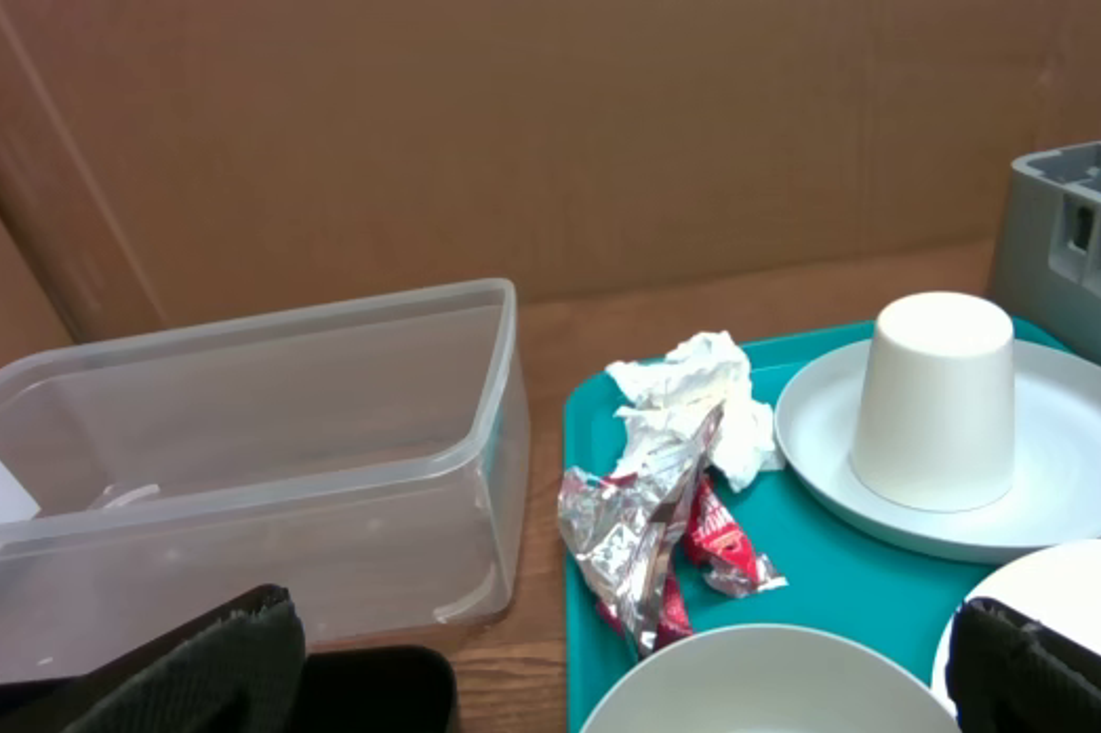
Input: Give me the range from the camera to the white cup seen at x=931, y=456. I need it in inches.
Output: 12.1 in.
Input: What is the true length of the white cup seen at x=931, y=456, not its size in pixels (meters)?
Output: It's about 0.102 m long.
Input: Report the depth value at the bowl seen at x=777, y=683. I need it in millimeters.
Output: That's 228 mm.
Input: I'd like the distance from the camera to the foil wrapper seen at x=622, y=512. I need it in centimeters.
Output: 29.3 cm, roughly.
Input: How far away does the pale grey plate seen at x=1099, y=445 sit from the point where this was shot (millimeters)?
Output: Estimated at 343 mm.
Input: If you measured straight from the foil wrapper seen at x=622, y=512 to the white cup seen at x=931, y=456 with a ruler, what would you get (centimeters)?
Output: Estimated: 14.2 cm.
